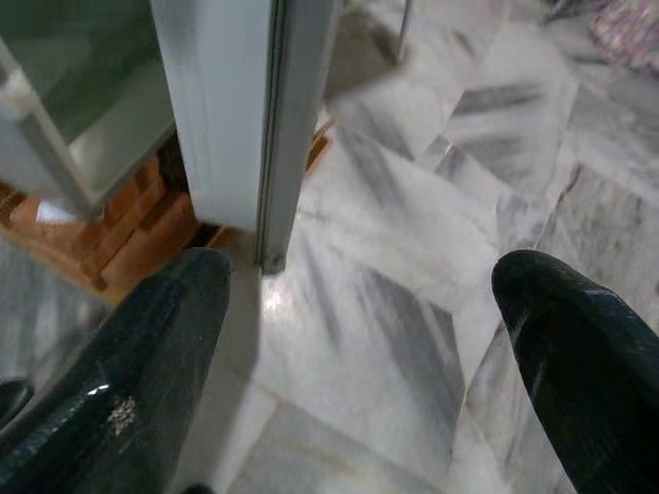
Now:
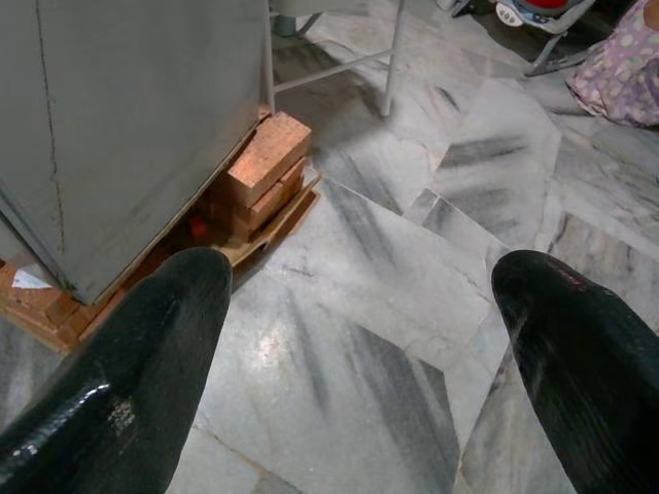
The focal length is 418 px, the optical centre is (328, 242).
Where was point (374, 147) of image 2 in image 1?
[387, 93]
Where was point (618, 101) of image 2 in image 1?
[640, 47]
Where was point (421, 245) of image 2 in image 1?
[433, 192]
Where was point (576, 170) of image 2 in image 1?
[591, 120]
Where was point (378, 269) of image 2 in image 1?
[390, 214]
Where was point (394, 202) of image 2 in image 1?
[407, 148]
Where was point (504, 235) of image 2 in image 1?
[515, 184]
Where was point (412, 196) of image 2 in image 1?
[424, 142]
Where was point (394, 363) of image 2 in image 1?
[405, 305]
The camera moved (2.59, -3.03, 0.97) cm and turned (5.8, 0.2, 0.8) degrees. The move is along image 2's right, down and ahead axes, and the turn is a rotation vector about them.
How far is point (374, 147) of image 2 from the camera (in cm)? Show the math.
In image 1: (387, 93)
Lens distortion: small
Corrected for the turn = (387, 93) rotated by (-5.8, -0.2, -0.8) degrees = (382, 138)
Disparity in y = 138 - 147 = -9 px, too small to triangulate
Depth by eye ~ 116.7 cm
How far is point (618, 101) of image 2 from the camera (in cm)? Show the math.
In image 1: (640, 47)
Lens distortion: small
Corrected for the turn = (640, 47) rotated by (-5.8, -0.2, -0.8) degrees = (623, 93)
Disparity in y = 93 - 101 = -8 px, too small to triangulate
Depth by eye ~ 146.0 cm
